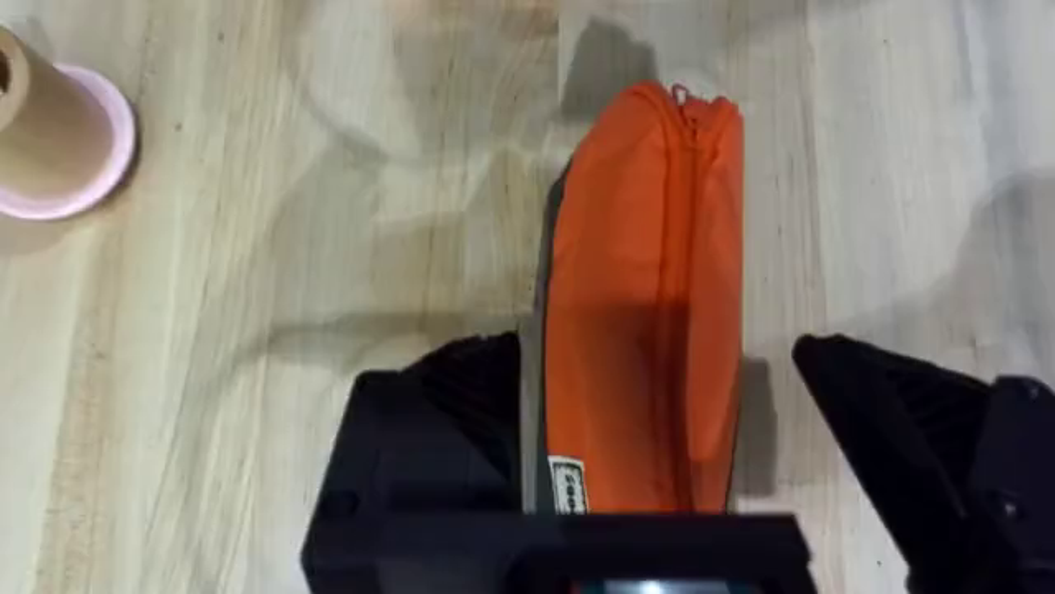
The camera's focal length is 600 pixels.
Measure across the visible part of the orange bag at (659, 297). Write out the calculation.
True size ≈ 7.6 cm
Opposite edges: (548, 295), (741, 300)
Size in the image = √((741 - 548)² + (300 - 295)²) = 193 px
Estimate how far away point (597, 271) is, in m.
0.223
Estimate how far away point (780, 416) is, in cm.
29.1
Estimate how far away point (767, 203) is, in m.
0.310
